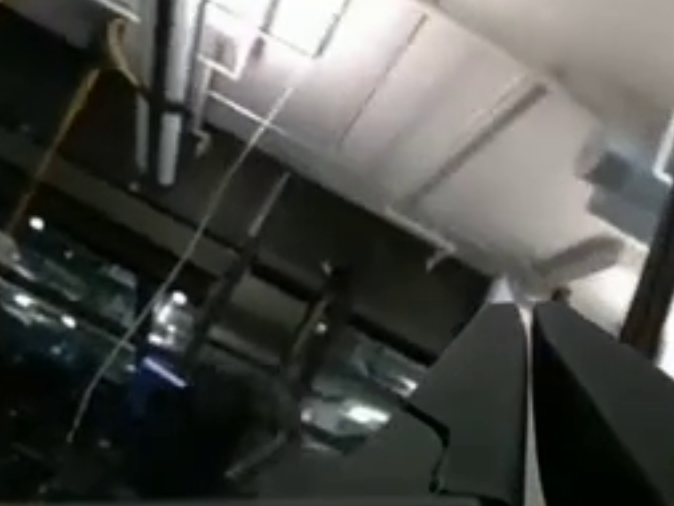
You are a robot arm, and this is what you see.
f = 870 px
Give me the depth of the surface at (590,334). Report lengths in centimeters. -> 9.2 centimeters
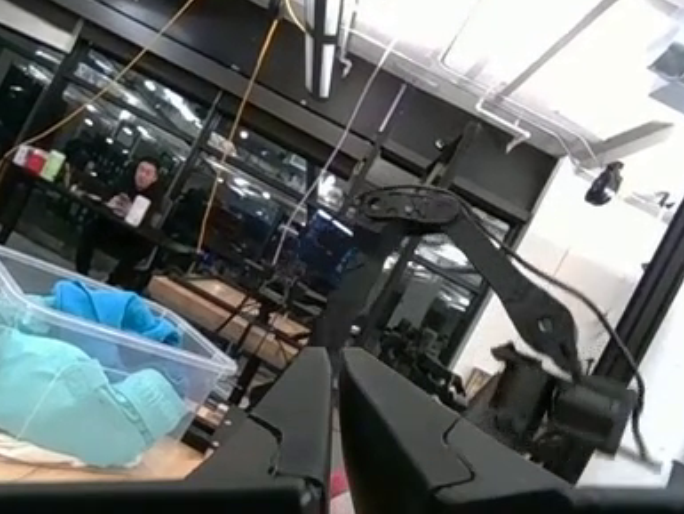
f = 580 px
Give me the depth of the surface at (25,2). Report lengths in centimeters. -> 468.7 centimeters
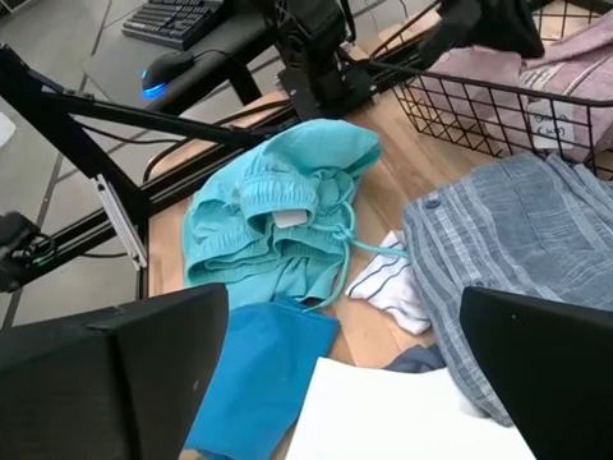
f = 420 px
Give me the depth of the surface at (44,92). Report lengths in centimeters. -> 53.9 centimeters
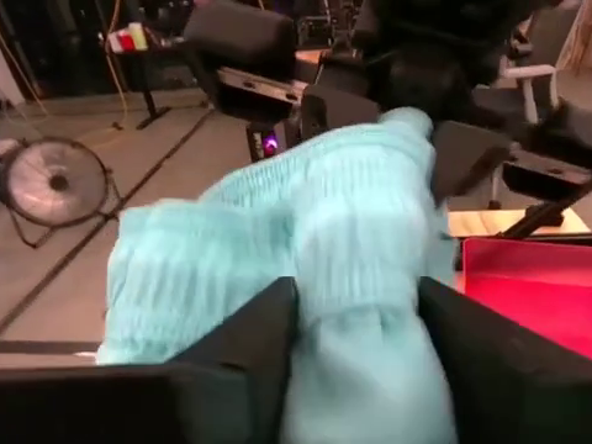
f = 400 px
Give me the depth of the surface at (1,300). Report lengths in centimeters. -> 211.9 centimeters
